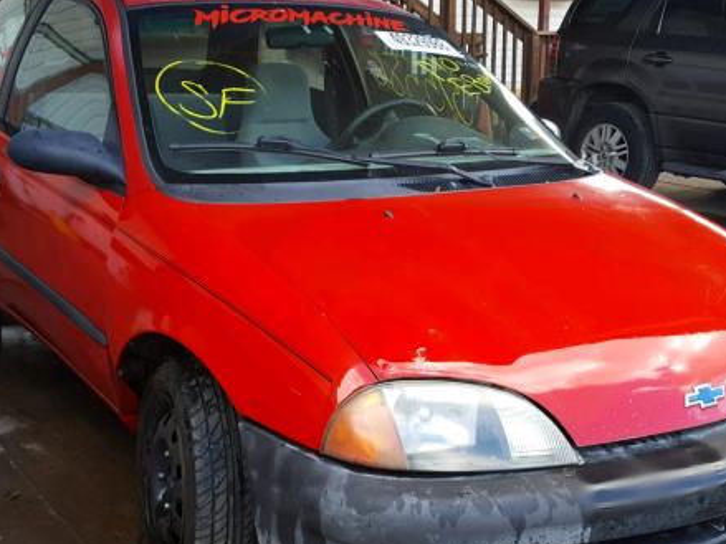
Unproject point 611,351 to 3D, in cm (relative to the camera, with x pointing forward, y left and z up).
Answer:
(233, -54, -17)

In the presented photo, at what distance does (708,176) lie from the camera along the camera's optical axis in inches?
300

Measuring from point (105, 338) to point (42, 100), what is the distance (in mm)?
1113

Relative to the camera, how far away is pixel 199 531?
8.03 ft

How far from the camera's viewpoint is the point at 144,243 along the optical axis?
2806 mm

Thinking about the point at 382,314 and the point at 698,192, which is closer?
the point at 382,314

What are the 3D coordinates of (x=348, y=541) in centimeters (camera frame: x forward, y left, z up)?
(212, 3, -54)

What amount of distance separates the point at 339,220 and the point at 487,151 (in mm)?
837

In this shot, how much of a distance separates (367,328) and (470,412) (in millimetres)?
280

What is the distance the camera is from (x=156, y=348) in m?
2.79

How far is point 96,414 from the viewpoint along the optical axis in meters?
4.03

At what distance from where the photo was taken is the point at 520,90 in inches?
440

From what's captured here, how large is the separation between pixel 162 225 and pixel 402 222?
2.04ft

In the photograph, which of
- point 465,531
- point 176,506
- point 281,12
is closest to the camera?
point 465,531

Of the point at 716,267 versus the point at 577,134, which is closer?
the point at 716,267

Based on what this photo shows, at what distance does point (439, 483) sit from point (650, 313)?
27.8 inches

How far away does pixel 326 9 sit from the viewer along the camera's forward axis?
3.77 metres

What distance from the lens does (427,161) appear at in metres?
3.27

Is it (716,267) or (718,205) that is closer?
(716,267)

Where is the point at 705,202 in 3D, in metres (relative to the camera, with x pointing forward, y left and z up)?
(8.70, -2.76, 0.56)

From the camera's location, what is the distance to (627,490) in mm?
2171

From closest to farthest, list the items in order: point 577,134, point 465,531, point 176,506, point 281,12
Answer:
point 465,531 < point 176,506 < point 281,12 < point 577,134

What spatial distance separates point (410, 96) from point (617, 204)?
2.82 ft
